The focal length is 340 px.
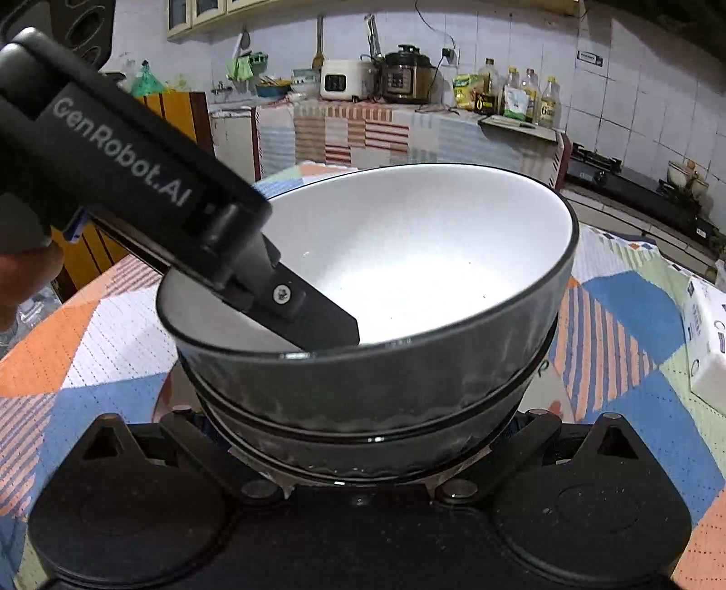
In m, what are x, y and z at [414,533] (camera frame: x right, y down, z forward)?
(0.009, 0.036, 0.047)

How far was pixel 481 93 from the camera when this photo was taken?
1.14 meters

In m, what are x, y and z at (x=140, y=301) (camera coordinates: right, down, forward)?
(-0.215, -0.013, 0.281)

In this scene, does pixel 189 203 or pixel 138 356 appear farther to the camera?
pixel 138 356

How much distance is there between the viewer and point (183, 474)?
5.4cm

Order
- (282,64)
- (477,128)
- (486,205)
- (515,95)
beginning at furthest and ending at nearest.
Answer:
(282,64) → (515,95) → (477,128) → (486,205)

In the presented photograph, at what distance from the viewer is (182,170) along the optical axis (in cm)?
6.5

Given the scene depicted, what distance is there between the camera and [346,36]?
1302mm

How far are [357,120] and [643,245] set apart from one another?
3.739 ft

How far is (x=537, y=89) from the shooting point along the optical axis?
3.476 ft

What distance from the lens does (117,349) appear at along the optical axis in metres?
0.23

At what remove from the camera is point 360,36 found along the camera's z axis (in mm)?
1275

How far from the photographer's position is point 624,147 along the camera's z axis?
996 mm

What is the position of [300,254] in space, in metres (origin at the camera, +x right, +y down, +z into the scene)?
(-0.026, -0.026, 0.144)

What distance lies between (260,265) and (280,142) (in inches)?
62.18

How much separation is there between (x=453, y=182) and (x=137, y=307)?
11.63 inches

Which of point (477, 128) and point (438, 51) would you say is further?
point (438, 51)

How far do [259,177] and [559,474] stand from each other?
180.0 centimetres

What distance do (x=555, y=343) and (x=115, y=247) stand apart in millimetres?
655

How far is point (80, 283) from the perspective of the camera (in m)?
0.42

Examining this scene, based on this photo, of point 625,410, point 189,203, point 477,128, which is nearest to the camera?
point 189,203

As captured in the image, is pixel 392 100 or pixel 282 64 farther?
pixel 282 64

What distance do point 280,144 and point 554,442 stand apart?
163.2 centimetres
